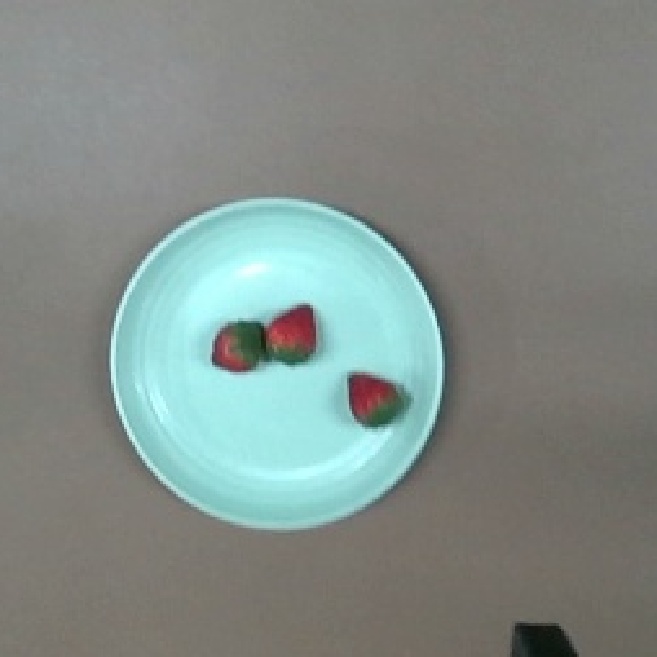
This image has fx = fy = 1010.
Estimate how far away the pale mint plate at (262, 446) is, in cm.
60.7
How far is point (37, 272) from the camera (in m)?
0.630
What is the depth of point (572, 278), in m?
0.598
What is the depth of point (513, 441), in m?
0.612
